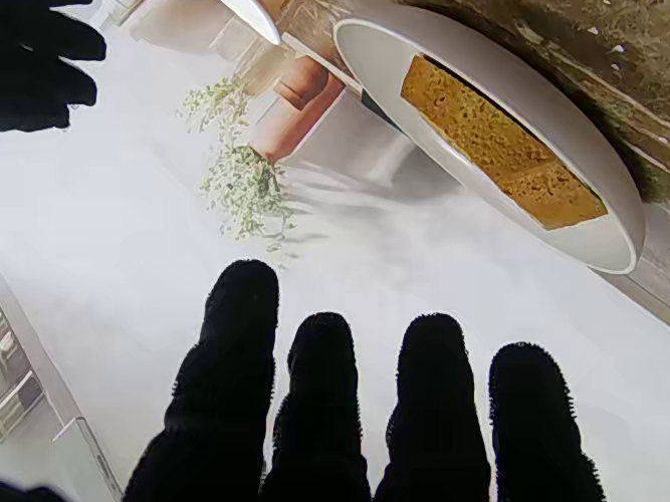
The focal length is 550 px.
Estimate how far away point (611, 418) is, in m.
0.565
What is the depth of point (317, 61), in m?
0.804
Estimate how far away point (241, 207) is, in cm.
80.3
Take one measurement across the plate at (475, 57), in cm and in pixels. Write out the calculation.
True span ≈ 19.9 cm
Edges: (355, 15), (643, 239)
Span in the image = √((643 - 355)² + (239 - 15)²) = 365 px
